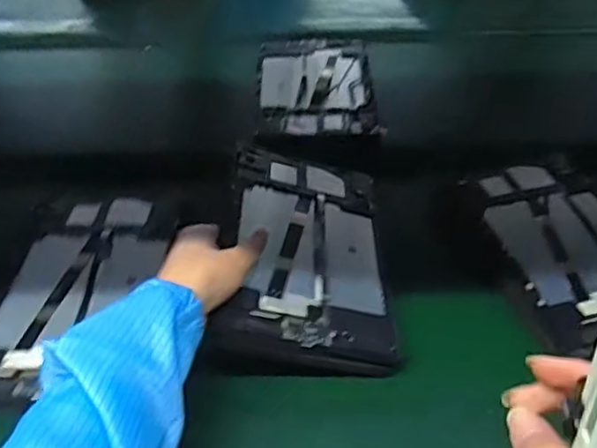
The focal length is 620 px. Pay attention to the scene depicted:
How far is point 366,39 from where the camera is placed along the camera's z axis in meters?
0.91

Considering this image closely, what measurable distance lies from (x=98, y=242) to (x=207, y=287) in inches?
7.94

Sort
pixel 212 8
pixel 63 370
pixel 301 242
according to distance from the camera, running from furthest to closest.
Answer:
pixel 212 8 → pixel 301 242 → pixel 63 370

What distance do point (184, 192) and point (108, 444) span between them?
1.155 ft

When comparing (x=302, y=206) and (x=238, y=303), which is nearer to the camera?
(x=238, y=303)

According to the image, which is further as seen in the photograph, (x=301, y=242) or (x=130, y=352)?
(x=301, y=242)

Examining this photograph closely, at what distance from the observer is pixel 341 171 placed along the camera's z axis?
66.8 centimetres

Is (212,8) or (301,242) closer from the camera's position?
(301,242)

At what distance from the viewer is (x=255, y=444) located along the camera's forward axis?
1.525ft

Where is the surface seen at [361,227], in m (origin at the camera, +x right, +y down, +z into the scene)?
(0.061, 0.004, 0.604)

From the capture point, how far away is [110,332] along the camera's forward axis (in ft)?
1.26

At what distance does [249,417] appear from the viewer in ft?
1.57

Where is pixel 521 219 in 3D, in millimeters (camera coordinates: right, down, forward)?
(224, -5, 612)

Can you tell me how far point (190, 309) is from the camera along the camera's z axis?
16.67 inches

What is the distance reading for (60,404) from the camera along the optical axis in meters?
0.35

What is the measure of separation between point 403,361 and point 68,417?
0.848 feet

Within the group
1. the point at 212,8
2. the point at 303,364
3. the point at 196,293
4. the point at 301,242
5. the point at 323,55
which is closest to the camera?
the point at 196,293

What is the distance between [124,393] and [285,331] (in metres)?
0.15

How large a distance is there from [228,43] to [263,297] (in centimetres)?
97.2

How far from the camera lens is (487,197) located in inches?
25.33

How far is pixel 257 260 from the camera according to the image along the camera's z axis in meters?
0.53

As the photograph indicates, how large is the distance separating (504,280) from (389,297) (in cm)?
11.6

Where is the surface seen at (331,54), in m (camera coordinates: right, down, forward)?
(0.046, -0.239, 0.872)
